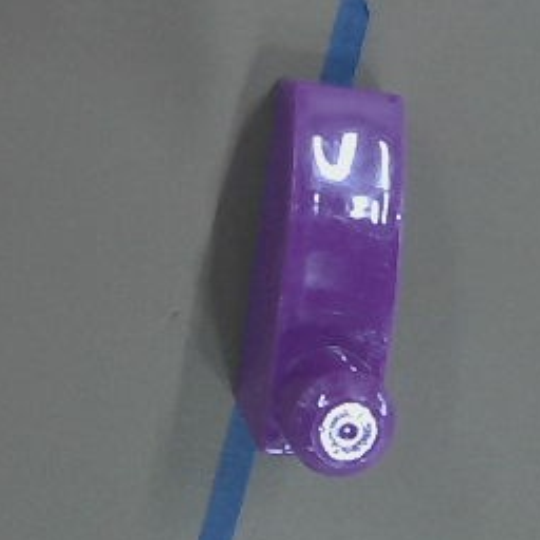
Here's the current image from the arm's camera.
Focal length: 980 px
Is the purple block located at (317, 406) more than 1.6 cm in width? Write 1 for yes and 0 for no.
1
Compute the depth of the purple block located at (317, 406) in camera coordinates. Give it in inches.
About 9.2 in.
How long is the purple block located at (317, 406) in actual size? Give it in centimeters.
About 9.5 cm.
